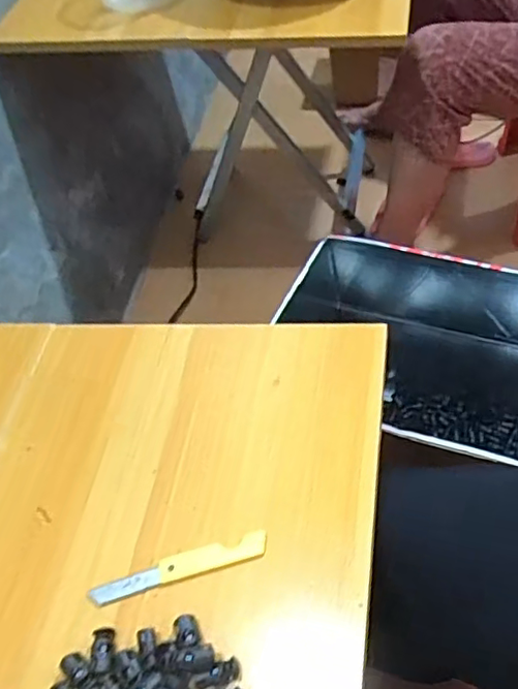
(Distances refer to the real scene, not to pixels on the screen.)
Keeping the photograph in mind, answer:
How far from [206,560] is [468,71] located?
804 millimetres

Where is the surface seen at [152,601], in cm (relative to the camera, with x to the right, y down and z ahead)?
(-6.5, 17.1, 41.0)

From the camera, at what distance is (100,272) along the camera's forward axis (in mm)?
1318

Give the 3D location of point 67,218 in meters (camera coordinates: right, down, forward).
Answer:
(-0.326, -0.220, 1.258)

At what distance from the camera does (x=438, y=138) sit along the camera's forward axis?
0.966m

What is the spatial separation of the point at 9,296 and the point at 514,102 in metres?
0.815

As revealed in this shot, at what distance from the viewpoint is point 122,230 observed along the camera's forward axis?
4.548 feet

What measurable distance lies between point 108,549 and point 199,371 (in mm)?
153

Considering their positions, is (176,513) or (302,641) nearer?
(302,641)

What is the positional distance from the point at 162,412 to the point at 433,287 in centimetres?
57.7

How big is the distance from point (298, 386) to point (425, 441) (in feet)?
0.561

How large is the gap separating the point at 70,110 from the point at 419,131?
668 millimetres

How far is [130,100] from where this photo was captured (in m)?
1.361

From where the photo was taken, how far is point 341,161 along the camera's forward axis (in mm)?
1545

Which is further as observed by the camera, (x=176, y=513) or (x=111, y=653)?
(x=176, y=513)

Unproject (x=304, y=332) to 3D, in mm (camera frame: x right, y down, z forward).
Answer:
(45, -8, 527)

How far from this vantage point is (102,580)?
0.430 metres

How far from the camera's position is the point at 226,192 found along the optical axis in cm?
138.1

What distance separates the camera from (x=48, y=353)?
57.9 centimetres

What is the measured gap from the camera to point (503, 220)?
4.186 ft
